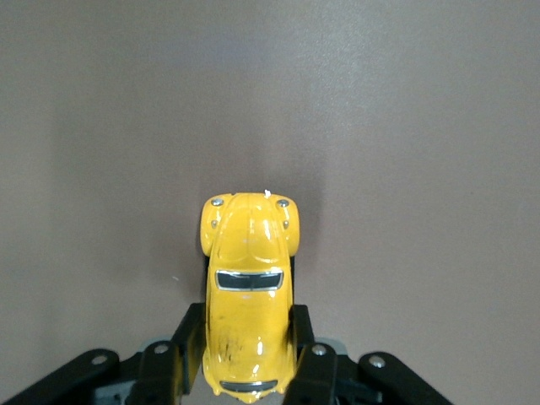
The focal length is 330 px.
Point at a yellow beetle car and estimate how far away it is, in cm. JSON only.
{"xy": [250, 229], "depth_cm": 14.3}
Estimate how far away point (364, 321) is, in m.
0.18
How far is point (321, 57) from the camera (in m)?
0.17
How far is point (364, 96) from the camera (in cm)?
17.4
